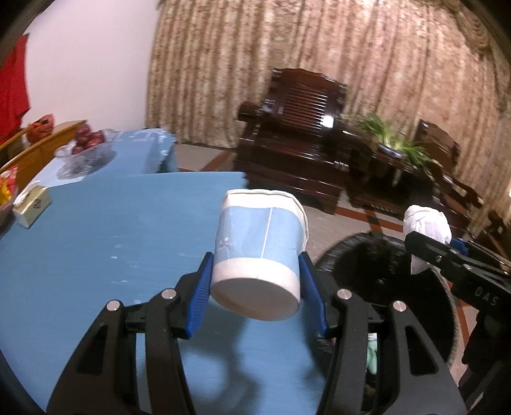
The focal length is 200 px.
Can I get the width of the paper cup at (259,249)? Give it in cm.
4.4 cm
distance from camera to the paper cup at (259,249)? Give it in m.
0.092 m
